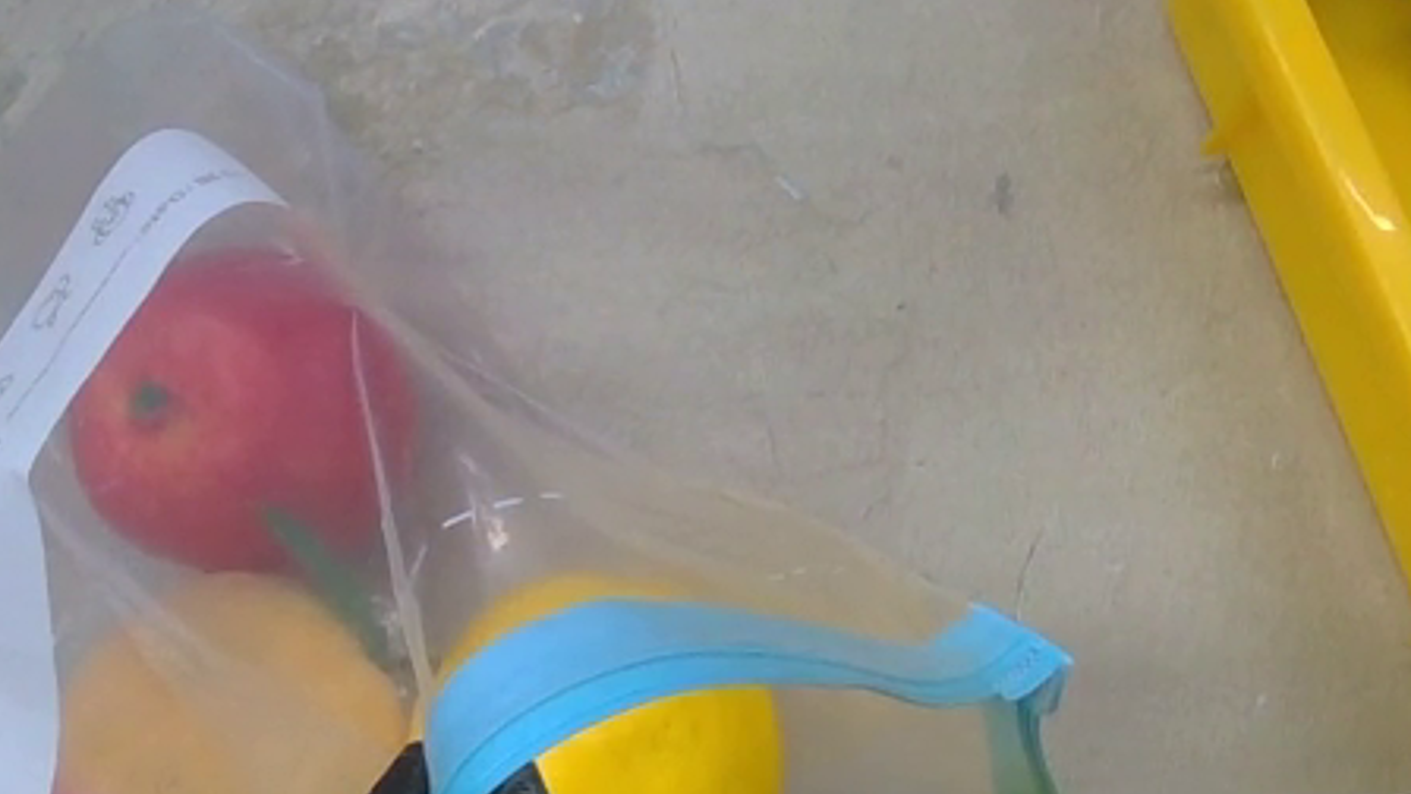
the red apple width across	6.8 cm.
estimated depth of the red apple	28.5 cm.
